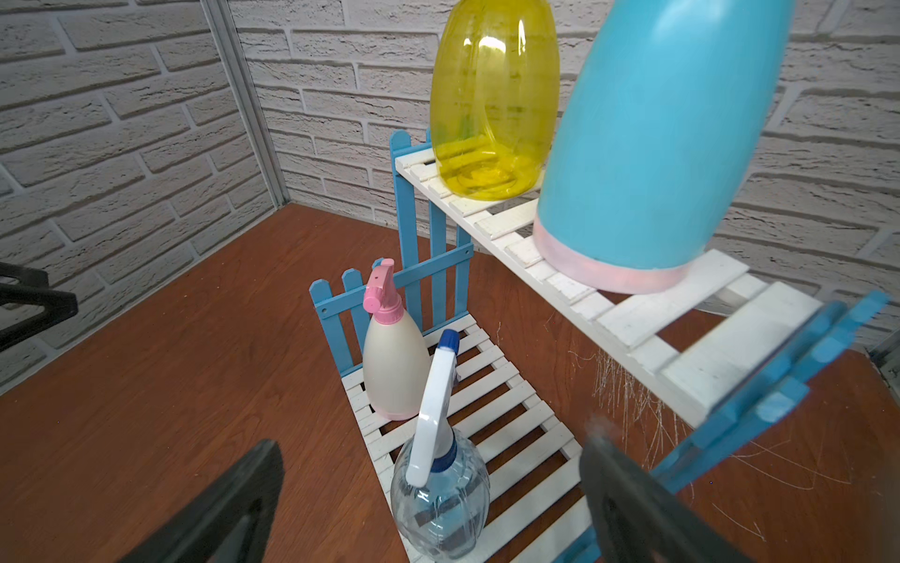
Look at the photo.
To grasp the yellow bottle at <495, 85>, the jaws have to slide right.
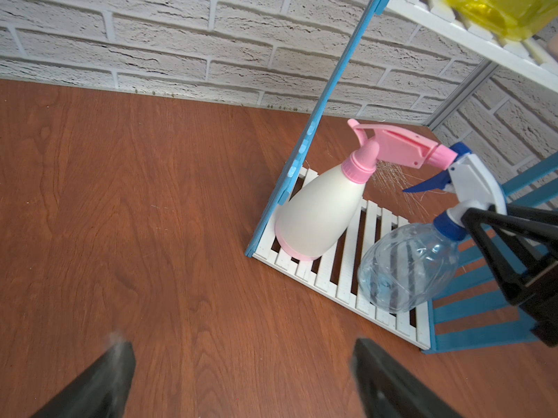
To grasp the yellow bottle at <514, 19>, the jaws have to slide right.
